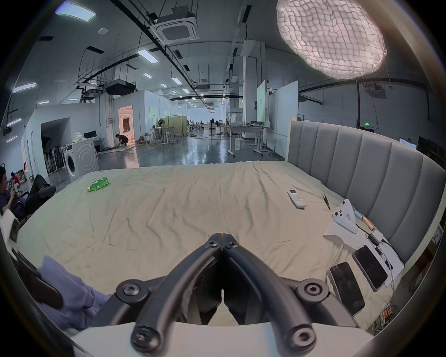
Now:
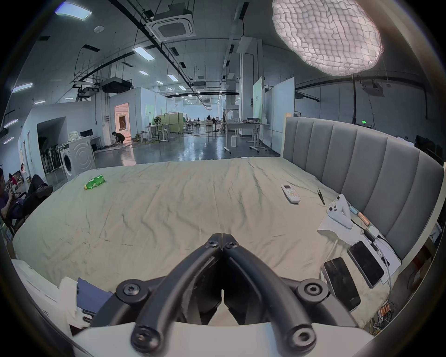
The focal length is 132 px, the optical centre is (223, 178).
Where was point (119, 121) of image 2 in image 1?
[122, 123]
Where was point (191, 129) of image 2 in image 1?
[194, 132]
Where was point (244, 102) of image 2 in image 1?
[247, 105]
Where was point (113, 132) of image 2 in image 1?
[117, 134]
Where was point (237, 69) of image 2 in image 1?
[240, 72]
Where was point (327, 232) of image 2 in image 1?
[333, 237]
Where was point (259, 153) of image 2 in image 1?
[263, 157]
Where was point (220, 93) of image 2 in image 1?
[223, 96]
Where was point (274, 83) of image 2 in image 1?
[277, 86]
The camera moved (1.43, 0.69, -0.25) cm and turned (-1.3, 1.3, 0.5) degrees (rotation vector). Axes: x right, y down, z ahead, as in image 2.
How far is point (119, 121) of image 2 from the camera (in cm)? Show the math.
In image 1: (122, 123)
Lens distortion: too large to triangulate
Estimated depth ≈ 530.7 cm
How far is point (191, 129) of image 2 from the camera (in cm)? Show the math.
In image 1: (194, 132)
Lens distortion: small
With the camera's turn undone = (194, 132) rotated by (1.3, -1.3, -0.5) degrees = (190, 129)
Disparity in x = 190 - 191 = -1 px, too small to triangulate
Estimated depth ≈ 629.1 cm
